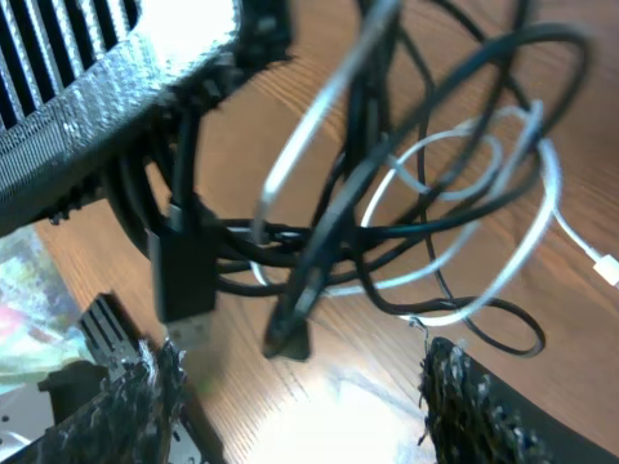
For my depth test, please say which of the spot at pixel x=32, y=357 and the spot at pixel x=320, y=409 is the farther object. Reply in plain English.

It's the spot at pixel x=32, y=357.

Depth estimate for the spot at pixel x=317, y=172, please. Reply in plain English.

Roughly 21.6 inches.

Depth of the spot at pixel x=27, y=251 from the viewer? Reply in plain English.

I'd estimate 33.5 inches.

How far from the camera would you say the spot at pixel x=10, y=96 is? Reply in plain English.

The depth is 2.7 inches.

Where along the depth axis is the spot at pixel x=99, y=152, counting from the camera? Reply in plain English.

Depth: 2.6 inches.

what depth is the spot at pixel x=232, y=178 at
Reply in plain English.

Somewhere near 23.8 inches.

